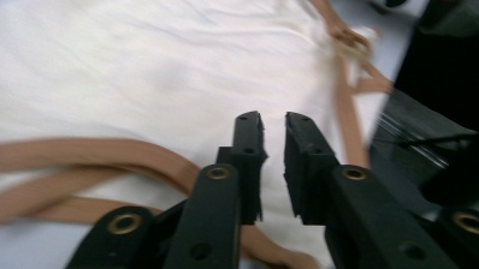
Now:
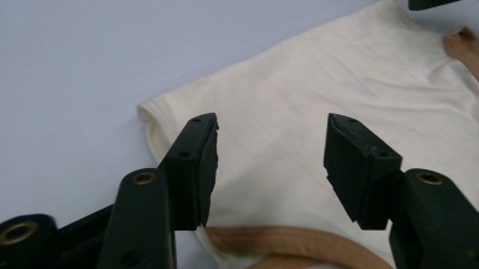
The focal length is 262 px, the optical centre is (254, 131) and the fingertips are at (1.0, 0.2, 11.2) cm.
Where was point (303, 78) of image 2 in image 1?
[132, 9]
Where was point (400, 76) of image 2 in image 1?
[243, 6]
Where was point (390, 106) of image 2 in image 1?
[227, 31]
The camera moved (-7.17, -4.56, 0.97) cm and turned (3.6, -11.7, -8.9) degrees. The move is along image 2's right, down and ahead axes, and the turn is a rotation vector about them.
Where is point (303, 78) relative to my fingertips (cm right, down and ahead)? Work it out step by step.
Match in image 1: (132, 9)
Lens distortion: small
Corrected for the turn = (132, 9) rotated by (-3.6, 11.7, 8.9) degrees = (211, 23)
Disparity in x = 211 - 303 = -92 px
Pixels from centre = 211 - 254 = -43 px
Depth = (focal length · move right - pixels from centre · move ahead) / disparity = (262 · (-7.17) - (-43) · 0.97) / (-92) = (-1878.54 - (-41.71)) / (-92) = -1836.83 / (-92) = 20.0 cm
Right of the camera = (x - centre x) · depth / focal length = (303 - 254) · 20.0 / 262 = 3.7 cm
Down from the camera = (y - centre y) · depth / focal length = (78 - 131) · 20.0 / 262 = -4.0 cm
Offset = (right, down, depth) - fingertips = (3.7, -4.0, 20.0) - (1.0, 0.2, 11.2) = (2.7, -4.2, 8.8) cm
Between the fingers? no
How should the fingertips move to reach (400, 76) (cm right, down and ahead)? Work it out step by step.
Match in image 1: (243, 6)
Lens distortion: small
Corrected for the turn = (243, 6) rotated by (-3.6, 11.7, 8.9) degrees = (314, 27)
Disparity in x = 314 - 400 = -86 px
Pixels from centre = 314 - 254 = 60 px
Depth = (focal length · move right - pixels from centre · move ahead) / disparity = (262 · (-7.17) - 60 · 0.97) / (-86) = (-1878.54 - 58.2) / (-86) = -1936.74 / (-86) = 22.5 cm
Right of the camera = (x - centre x) · depth / focal length = (400 - 254) · 22.5 / 262 = 12.5 cm
Down from the camera = (y - centre y) · depth / focal length = (76 - 131) · 22.5 / 262 = -4.7 cm
Offset = (right, down, depth) - fingertips = (12.5, -4.7, 22.5) - (1.0, 0.2, 11.2) = (11.5, -4.9, 11.3) cm
Between the fingers? no
